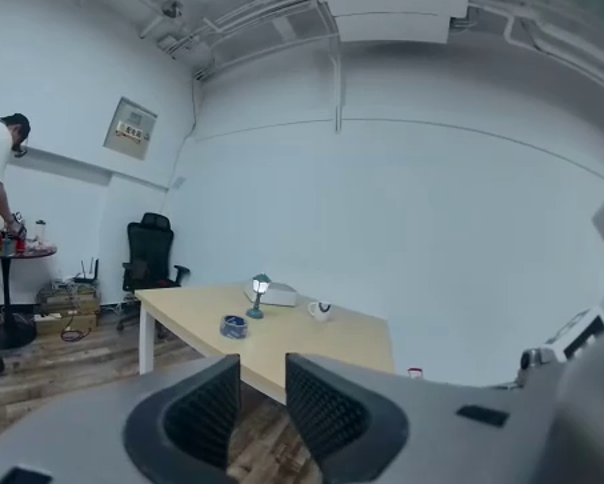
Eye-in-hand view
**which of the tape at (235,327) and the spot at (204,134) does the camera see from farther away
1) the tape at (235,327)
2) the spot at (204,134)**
2

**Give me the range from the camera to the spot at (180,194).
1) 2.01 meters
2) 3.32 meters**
1

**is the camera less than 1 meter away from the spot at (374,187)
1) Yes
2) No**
2

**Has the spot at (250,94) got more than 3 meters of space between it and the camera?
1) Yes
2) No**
2

